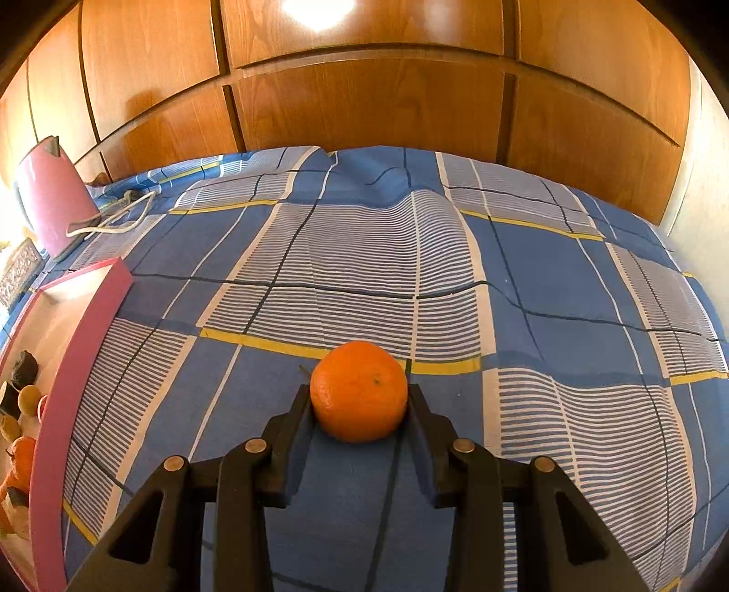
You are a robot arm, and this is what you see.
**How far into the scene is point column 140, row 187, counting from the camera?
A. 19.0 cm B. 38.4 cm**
B.

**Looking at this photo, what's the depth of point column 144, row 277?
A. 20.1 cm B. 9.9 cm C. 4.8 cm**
A.

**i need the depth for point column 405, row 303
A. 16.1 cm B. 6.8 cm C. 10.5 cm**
A.

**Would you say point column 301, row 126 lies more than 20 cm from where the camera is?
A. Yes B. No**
A.

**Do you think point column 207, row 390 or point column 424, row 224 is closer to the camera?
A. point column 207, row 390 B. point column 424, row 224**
A.

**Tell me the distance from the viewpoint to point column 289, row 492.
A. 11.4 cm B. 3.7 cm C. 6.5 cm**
C.

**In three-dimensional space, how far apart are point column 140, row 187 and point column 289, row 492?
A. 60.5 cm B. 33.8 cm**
A.

